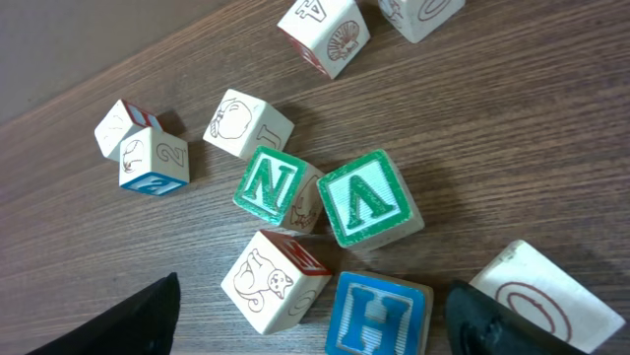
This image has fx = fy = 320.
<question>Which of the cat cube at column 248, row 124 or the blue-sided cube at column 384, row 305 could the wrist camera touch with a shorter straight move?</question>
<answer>the blue-sided cube</answer>
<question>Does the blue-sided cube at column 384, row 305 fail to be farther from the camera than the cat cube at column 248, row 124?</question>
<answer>yes</answer>
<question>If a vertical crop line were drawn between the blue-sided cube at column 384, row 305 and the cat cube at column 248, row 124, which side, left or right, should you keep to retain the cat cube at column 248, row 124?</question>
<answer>left</answer>
